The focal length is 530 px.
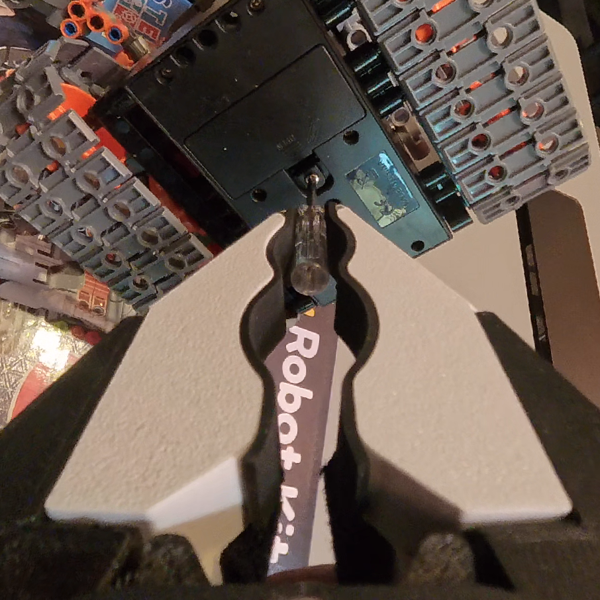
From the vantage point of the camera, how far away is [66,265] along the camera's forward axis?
21.3 cm

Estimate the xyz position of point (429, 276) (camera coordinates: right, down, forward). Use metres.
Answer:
(0.026, -0.005, 0.104)

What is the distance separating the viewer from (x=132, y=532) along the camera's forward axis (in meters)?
0.064

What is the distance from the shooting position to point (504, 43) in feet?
0.440

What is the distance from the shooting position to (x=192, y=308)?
9.6 centimetres

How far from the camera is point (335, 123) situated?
0.152 m

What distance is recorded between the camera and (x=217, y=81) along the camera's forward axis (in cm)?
14.5

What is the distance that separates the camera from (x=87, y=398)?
8.0 cm

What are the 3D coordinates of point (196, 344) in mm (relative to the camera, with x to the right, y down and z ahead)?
(-17, 7, 88)

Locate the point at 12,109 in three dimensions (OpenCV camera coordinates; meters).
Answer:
(-0.083, -0.056, 0.153)

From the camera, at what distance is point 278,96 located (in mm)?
148

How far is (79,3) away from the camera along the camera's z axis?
0.685 ft
